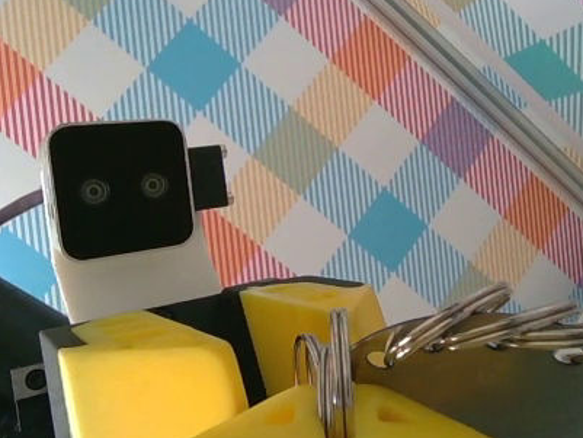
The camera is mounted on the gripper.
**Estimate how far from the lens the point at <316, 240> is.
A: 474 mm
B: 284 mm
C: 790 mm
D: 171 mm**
C

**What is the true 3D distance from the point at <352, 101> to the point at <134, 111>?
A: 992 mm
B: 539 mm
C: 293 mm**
C

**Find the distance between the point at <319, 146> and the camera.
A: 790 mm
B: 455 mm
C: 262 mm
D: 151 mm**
A

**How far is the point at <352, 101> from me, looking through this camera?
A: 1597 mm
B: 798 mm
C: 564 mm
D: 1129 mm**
B

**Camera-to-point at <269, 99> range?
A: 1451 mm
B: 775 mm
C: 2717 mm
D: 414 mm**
B

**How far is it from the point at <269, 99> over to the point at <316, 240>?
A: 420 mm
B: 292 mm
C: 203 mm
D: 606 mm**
C

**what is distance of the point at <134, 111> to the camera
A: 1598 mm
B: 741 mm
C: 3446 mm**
B

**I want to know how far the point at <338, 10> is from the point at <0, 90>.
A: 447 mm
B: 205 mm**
A

